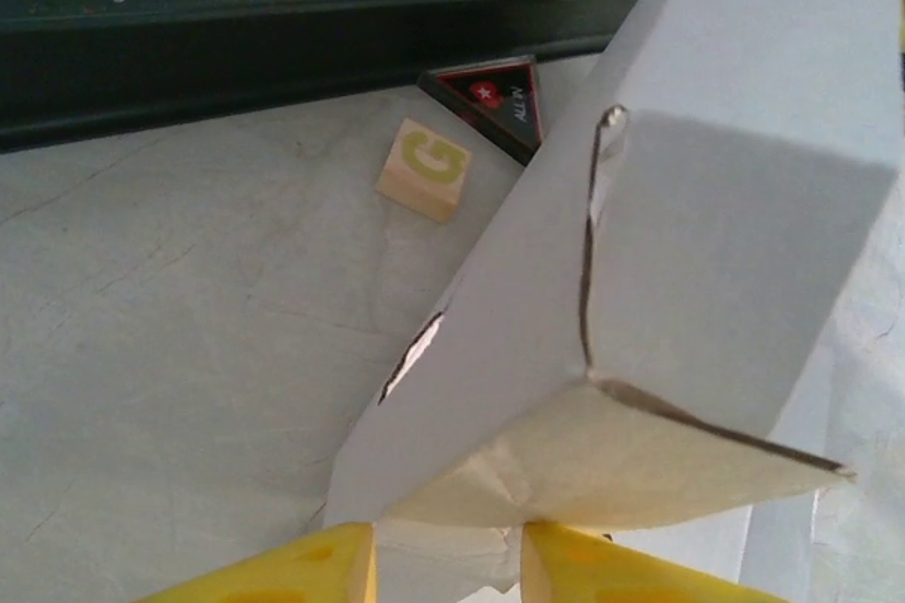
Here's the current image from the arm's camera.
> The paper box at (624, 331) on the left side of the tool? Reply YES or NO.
NO.
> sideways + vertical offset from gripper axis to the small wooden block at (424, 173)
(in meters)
It's 0.008 m to the left and 0.029 m up.
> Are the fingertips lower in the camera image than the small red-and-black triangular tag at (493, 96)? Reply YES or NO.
YES.
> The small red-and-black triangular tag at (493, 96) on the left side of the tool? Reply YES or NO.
NO.
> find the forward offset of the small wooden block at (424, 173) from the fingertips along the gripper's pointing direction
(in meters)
That'd be 0.156 m.
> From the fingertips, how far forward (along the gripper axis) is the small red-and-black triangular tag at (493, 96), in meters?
Something like 0.215 m.
